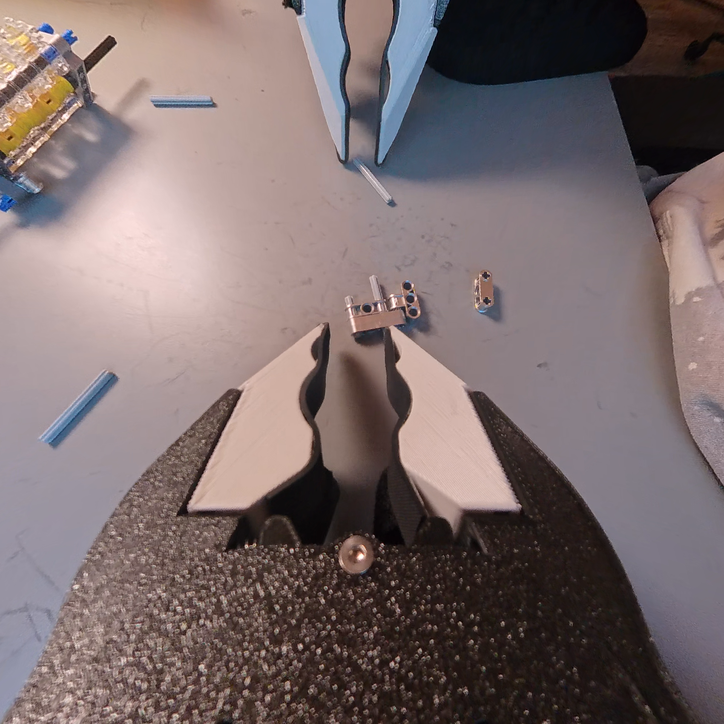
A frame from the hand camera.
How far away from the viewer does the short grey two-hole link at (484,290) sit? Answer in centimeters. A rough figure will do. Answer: 17cm
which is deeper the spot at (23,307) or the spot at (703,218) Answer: The spot at (703,218)
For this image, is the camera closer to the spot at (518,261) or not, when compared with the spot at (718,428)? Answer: No
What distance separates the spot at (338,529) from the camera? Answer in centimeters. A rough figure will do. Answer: 14cm
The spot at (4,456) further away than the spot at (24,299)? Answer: No
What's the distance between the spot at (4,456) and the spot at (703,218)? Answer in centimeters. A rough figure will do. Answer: 40cm
